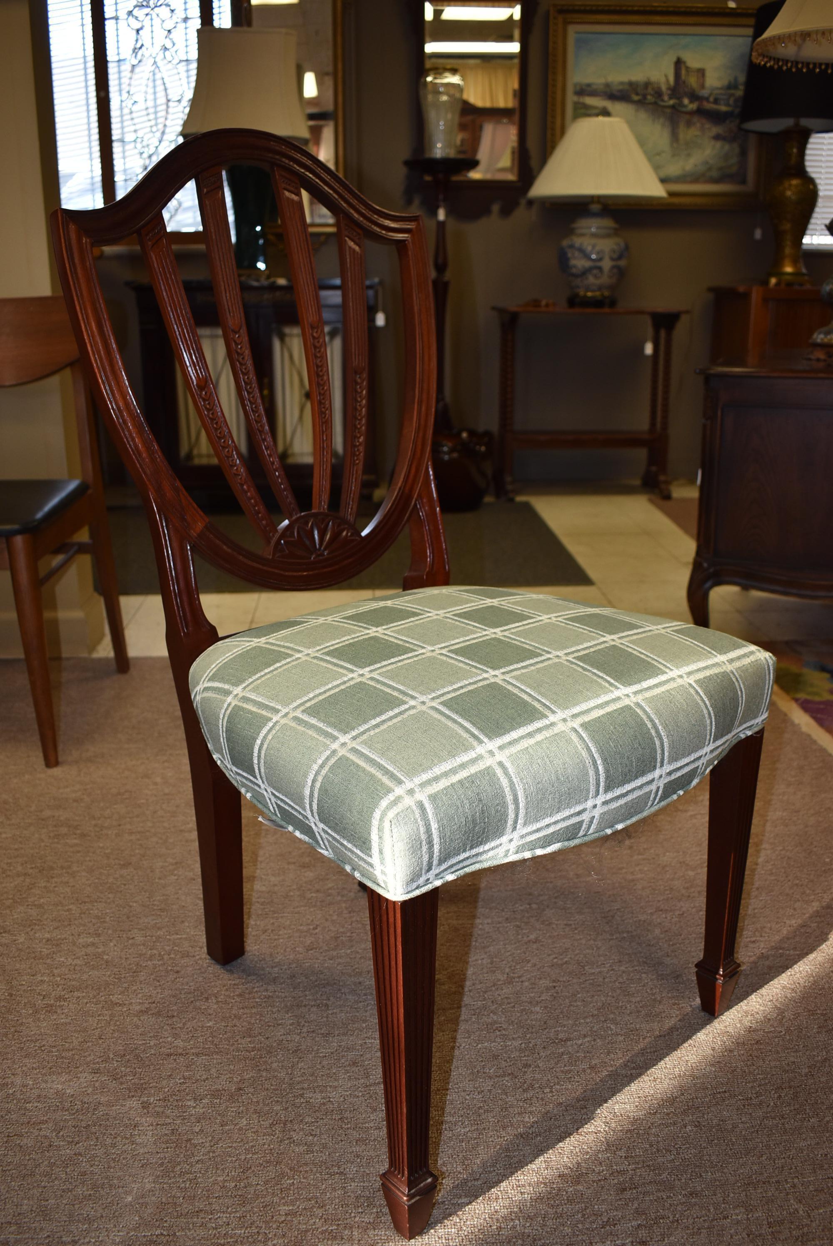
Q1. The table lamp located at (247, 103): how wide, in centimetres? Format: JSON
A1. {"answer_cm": 33.0}

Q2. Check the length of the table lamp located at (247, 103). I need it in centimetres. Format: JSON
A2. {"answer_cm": 68.0}

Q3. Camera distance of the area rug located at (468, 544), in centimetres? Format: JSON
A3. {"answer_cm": 487.4}

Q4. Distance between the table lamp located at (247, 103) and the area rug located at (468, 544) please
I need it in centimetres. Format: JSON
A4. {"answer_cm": 138.3}

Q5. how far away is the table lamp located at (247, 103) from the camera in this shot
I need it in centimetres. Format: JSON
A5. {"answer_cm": 456.5}

